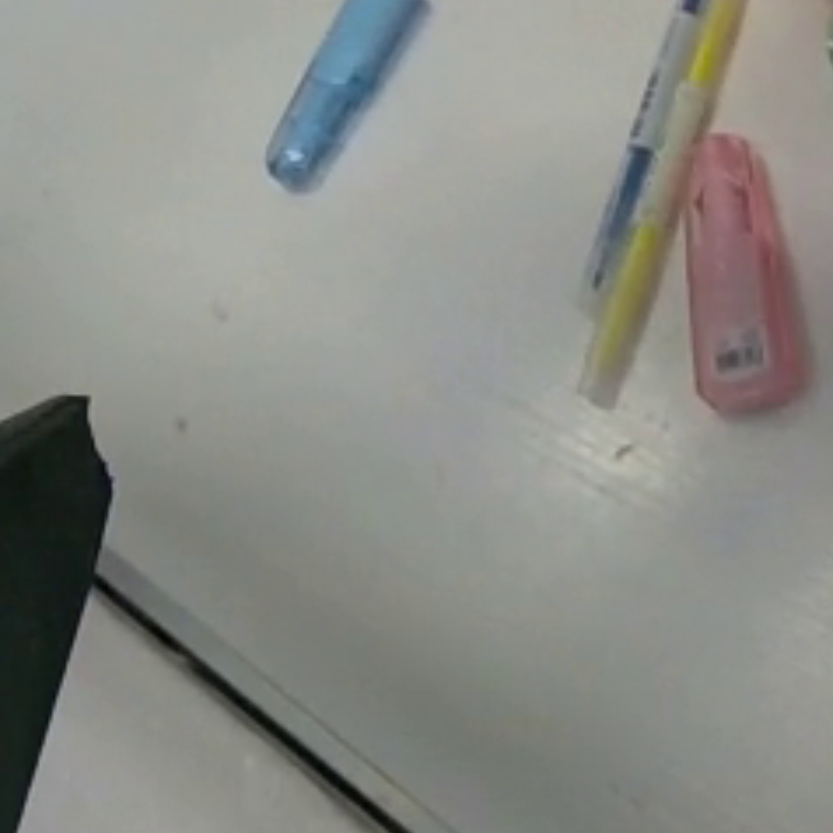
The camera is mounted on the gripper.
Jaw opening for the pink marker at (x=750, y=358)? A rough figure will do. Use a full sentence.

To grasp the pink marker at (x=750, y=358), the gripper must open about 0.03 m.

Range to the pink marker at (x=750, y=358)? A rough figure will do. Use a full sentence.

Relative to the camera, the pink marker at (x=750, y=358) sits at a depth of 0.36 m.

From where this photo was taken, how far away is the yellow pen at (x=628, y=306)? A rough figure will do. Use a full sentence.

In this image, the depth of the yellow pen at (x=628, y=306) is roughly 0.40 m.

